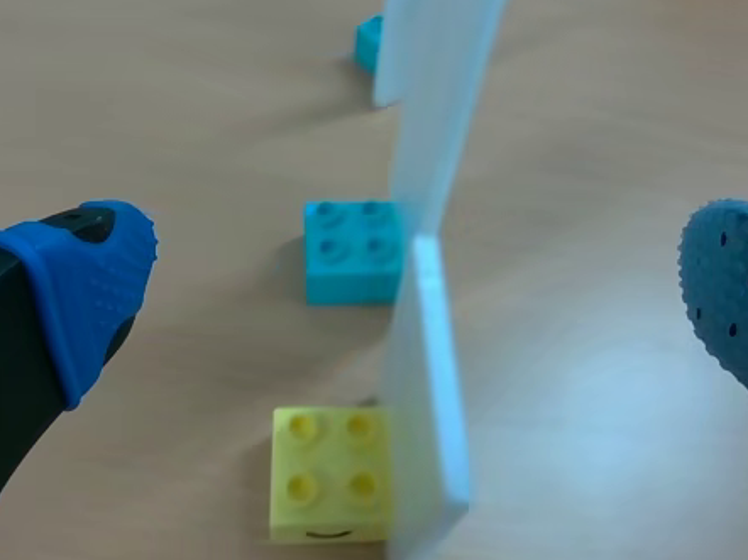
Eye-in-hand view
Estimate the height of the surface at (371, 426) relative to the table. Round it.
0.03 m
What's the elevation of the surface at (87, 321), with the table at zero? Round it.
0.12 m
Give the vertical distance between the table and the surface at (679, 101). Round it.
0.00 m
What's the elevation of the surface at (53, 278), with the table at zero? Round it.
0.13 m
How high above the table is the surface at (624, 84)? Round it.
0.00 m
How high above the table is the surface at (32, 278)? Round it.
0.13 m
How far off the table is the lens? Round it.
0.20 m
